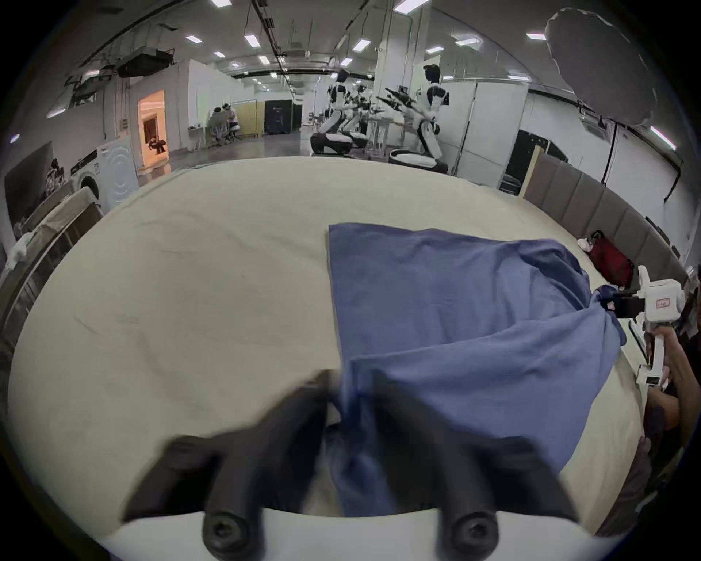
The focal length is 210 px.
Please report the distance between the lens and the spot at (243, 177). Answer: about 46 cm
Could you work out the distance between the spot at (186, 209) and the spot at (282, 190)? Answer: about 21 cm
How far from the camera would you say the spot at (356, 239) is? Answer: about 24 cm
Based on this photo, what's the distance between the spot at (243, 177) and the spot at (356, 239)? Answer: about 43 cm
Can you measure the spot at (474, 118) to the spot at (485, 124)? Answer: about 28 cm
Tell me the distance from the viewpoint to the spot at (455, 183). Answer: about 72 cm
